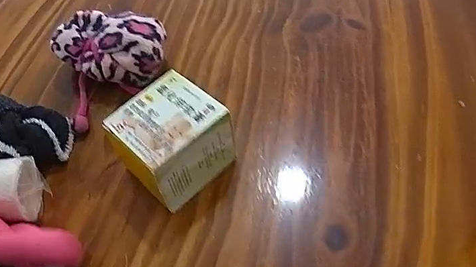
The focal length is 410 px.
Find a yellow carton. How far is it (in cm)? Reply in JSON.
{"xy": [172, 134], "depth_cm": 19.9}
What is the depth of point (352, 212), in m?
0.205
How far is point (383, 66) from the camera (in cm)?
25.4
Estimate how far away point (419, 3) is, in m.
0.282
